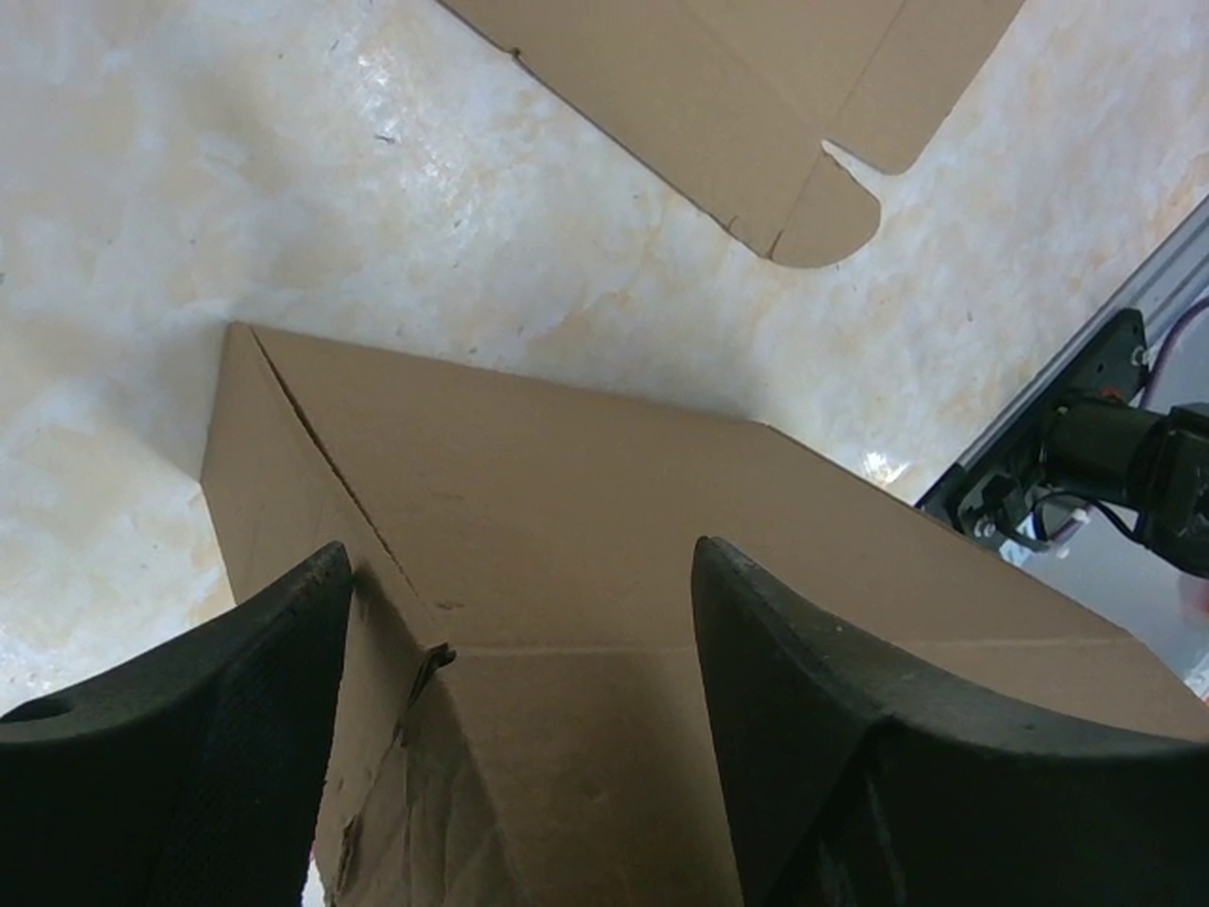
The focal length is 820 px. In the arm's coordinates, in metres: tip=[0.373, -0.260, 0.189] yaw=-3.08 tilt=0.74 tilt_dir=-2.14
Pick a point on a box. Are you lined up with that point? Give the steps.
Box: at (516, 496)
Spot straight below the gripper: (432, 485)
Offset right in the image: about 0.025 m
Offset up in the image: about -0.009 m
Image right, in the arm's axes = (cos(yaw), sin(yaw)) = (cos(-3.08), sin(-3.08)) = (-0.998, -0.062)
Image up, in the arm's axes = (-sin(yaw), cos(yaw)) = (0.062, -0.998)
Move = offset right * image right + offset up * image up = 0.025 * (-0.998, -0.062) + (-0.009) * (0.062, -0.998) = (-0.026, 0.007) m
Target = tip + move = (0.373, -0.260) + (-0.026, 0.007) = (0.347, -0.253) m
Distance to move = sqrt((-0.026)^2 + 0.007^2) = 0.027 m
Lined up (within 0.02 m)? 0.027 >= 0.02, so no
